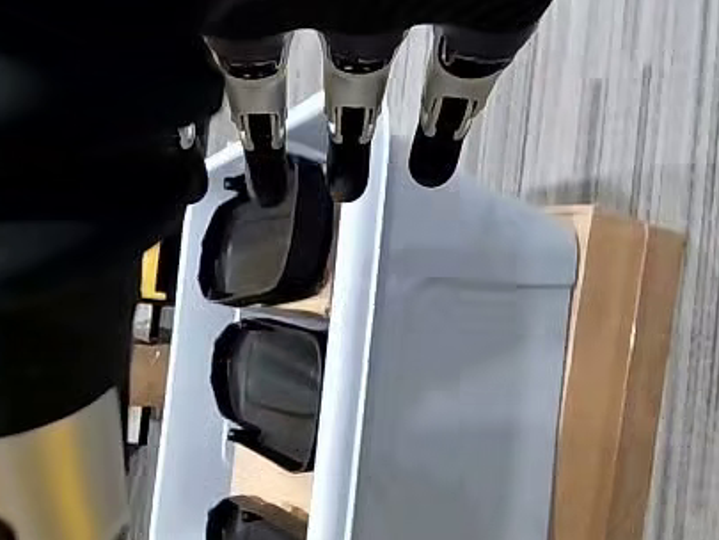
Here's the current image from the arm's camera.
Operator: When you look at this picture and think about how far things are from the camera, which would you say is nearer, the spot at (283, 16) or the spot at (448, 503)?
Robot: the spot at (283, 16)
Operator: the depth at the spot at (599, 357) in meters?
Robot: 0.568 m
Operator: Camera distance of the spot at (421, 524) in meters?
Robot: 0.442 m
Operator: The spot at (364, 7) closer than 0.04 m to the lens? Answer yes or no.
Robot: no
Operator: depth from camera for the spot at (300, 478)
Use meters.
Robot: 0.576 m
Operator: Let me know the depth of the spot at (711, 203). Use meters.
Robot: 0.634 m
